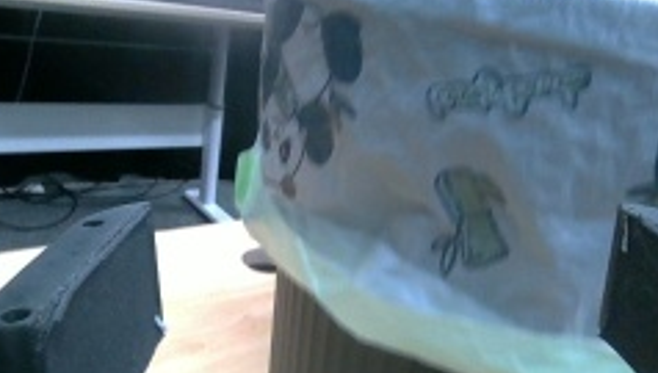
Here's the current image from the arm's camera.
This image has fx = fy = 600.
Q1. Need depth of the spot at 374,255 from the camera. Measure in cm.
A1. 19.0 centimeters

Q2. how far apart the spot at 374,255 and the spot at 335,305
Measure in cm.
A2. 2.2 centimeters

Q3. What distance separates the spot at 134,178 from the spot at 1,305 in cm?
A3. 226.0 centimeters

Q4. How far off is the spot at 532,183 from the spot at 313,338 in cm?
A4. 11.9 centimeters

Q5. From this vantage point, how far off is the spot at 1,305 in cm?
A5. 6.8 centimeters

